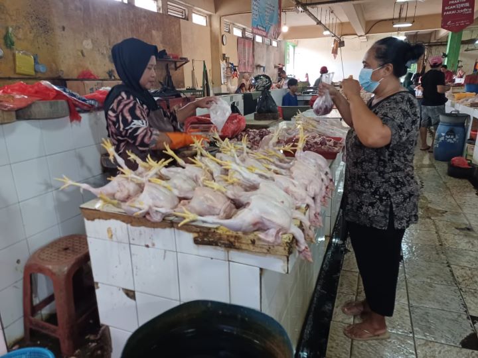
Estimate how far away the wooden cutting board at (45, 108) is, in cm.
224.8
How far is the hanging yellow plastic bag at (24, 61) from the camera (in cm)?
446.1
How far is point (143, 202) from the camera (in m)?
1.371
